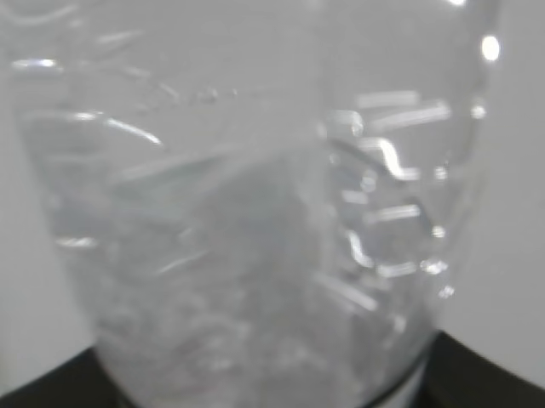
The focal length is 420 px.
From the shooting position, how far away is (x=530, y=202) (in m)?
0.230

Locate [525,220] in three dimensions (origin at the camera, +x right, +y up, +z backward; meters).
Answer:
(0.137, -0.018, -0.230)

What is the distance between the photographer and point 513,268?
22.8 centimetres

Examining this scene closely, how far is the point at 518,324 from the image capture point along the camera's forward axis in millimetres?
221

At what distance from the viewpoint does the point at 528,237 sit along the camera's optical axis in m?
0.229

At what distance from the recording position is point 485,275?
0.756 feet

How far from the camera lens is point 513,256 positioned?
9.02 inches

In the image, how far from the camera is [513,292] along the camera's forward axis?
0.741 feet

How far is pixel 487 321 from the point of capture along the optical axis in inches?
8.84

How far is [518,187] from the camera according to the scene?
0.233 metres
